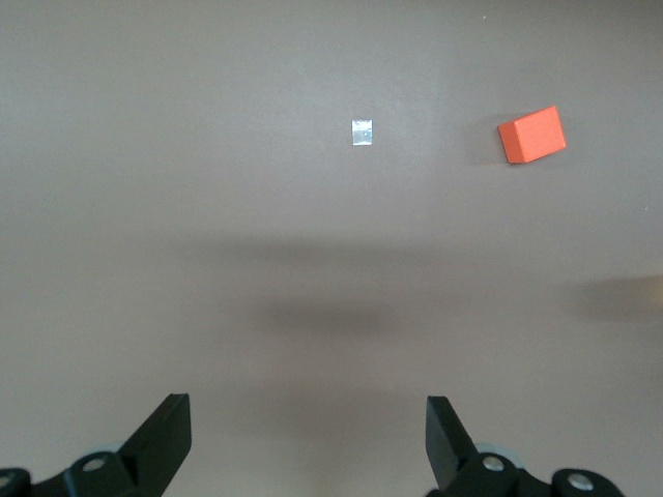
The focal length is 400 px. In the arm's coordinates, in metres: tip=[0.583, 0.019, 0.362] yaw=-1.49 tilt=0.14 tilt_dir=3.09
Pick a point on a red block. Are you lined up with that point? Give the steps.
Red block: pixel (532, 137)
Spot straight below the gripper: (332, 237)
Error right in the picture ≈ 0.231 m
Error up in the picture ≈ 0.122 m
Picture right, in the arm's axes = (cos(yaw), sin(yaw)) = (cos(-1.49), sin(-1.49)) = (0.081, -0.997)
Picture up, in the arm's axes = (-sin(yaw), cos(yaw)) = (0.997, 0.081)
Move = error right × picture right + error up × picture up = 0.231 × (0.081, -0.997) + 0.122 × (0.997, 0.081) = (0.140, -0.220) m
Target = tip + move = (0.583, 0.019) + (0.140, -0.220) = (0.723, -0.201) m
Distance to move = √(0.140² + (-0.220)²) = 0.261 m
Lined up (within 0.02 m)? 0.261 ≥ 0.02, so no
